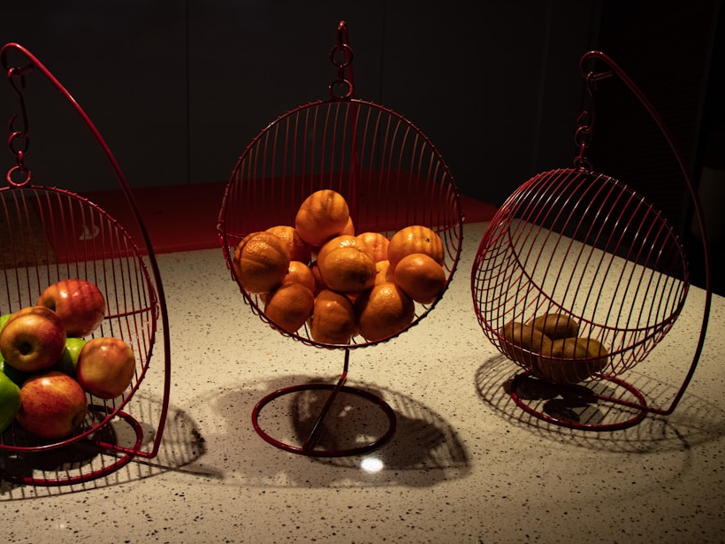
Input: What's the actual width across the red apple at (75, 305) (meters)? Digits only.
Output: 0.061
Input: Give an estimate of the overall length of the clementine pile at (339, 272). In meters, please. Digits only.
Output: 0.204
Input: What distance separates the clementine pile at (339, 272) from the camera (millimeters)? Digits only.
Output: 1191
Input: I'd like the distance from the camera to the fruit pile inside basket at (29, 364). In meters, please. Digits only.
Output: 1.157
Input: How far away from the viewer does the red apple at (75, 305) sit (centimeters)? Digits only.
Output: 121.3
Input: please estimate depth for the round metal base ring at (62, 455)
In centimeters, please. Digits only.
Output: 123.0
